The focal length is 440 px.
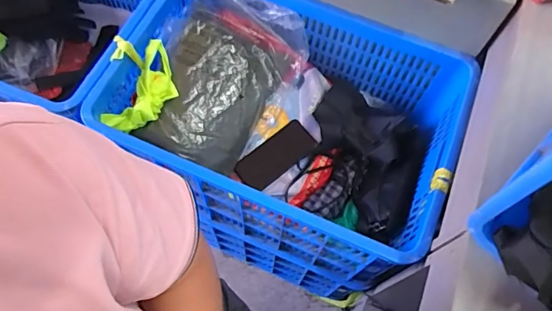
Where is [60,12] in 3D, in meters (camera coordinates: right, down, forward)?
(-0.511, -0.339, 1.057)

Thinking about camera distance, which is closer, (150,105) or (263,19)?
(150,105)

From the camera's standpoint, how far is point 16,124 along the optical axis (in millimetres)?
200

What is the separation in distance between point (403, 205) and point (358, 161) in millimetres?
167

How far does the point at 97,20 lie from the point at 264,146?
55.7cm

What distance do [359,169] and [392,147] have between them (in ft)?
0.34

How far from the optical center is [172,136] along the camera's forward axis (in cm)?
82.1

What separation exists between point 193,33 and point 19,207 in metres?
0.71

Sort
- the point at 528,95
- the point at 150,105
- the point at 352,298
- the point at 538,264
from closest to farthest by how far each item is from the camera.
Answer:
the point at 538,264 < the point at 528,95 < the point at 150,105 < the point at 352,298

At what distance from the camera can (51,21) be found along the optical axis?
3.488 feet

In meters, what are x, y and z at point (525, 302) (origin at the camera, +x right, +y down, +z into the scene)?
(0.282, 0.166, 0.503)

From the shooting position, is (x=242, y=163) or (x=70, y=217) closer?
(x=70, y=217)

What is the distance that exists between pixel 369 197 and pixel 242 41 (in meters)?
0.40

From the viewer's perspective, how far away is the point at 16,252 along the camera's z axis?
19.3 cm

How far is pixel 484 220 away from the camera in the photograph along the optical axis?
0.49 meters

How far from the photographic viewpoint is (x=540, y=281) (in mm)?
432

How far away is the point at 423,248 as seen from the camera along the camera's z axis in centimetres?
66.5

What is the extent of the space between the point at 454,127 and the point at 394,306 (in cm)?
42.5

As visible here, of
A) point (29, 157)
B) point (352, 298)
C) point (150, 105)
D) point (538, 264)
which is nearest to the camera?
point (29, 157)

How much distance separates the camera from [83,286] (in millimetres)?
229

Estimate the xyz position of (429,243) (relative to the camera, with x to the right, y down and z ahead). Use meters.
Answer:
(0.229, 0.131, 0.661)

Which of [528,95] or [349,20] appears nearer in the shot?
[528,95]

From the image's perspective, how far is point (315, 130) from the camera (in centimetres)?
92.7
